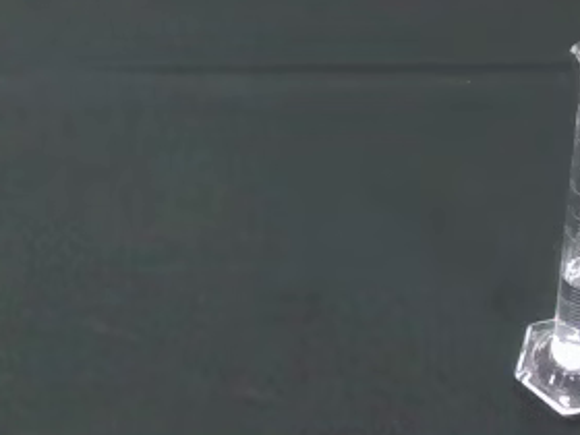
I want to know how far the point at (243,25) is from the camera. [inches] 33.0 in or so.
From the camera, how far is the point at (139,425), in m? 0.617 m or so.
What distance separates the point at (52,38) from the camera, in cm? It's about 84.1 cm away.
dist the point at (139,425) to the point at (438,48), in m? Just about 0.327 m.
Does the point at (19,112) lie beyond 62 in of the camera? no
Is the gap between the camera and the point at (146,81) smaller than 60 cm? no
